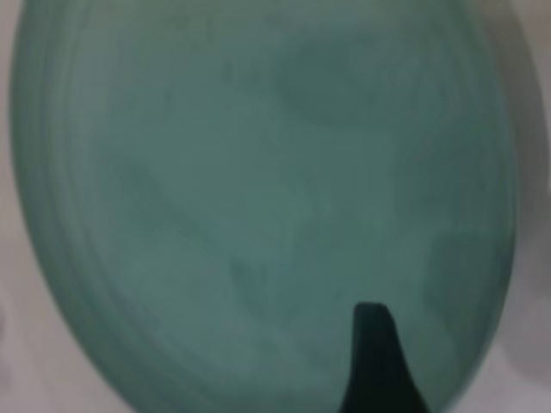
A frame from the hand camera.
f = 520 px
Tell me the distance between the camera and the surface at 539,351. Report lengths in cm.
Maybe 14.8cm.
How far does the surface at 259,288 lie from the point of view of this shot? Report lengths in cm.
19.6cm, roughly.
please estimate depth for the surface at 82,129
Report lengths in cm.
It's roughly 23.2cm from the lens.
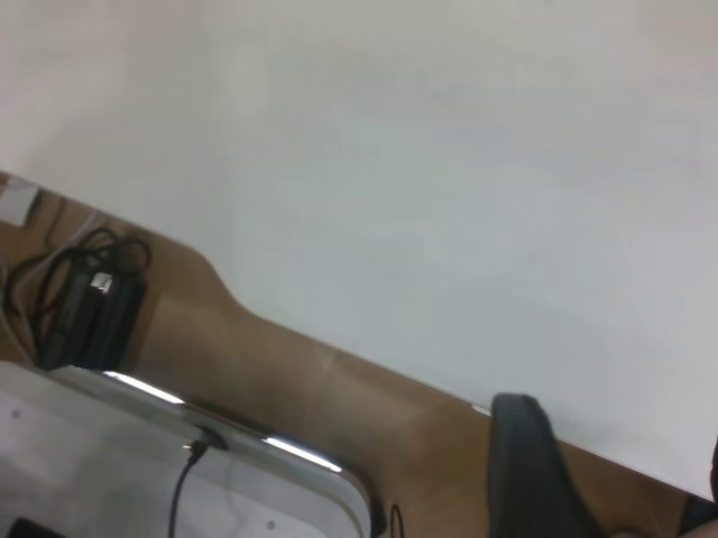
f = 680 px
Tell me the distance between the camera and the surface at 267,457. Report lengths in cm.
Maybe 80.4cm.
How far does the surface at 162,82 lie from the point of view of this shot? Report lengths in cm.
45.7cm, roughly.
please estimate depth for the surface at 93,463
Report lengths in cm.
It's roughly 77.3cm from the lens.
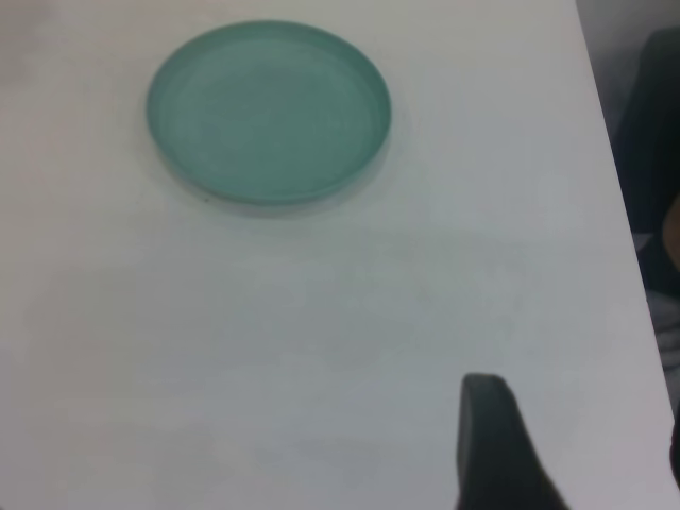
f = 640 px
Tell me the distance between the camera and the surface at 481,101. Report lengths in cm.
Maybe 58.3cm.
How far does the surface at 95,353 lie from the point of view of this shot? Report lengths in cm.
44.4cm, roughly.
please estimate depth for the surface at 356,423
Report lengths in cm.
It's roughly 43.2cm from the lens.
